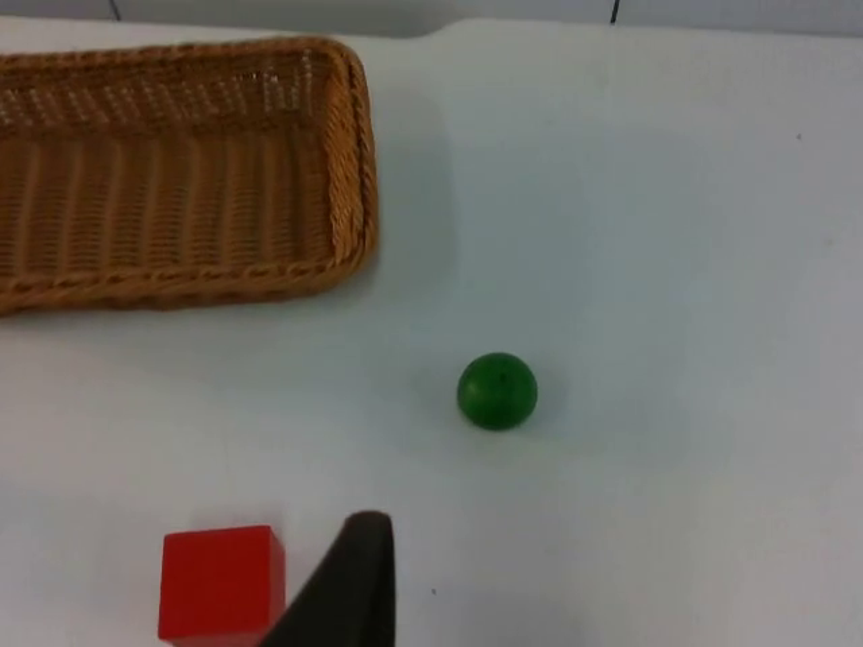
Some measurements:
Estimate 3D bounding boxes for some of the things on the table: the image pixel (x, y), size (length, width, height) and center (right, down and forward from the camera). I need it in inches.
1. green ball: [496, 391], [1.6, 1.5, 1.4], [1.4, 1.7, 18.0] in

